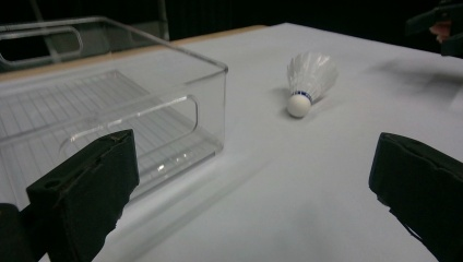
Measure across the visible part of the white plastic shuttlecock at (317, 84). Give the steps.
Real span ≈ 5.7 cm
Edges: (289, 84), (333, 84)
Span in pixels = 333 − 289 = 44 px
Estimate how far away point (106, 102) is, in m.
0.28
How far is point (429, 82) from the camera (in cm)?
38.2
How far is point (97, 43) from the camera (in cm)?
34.6
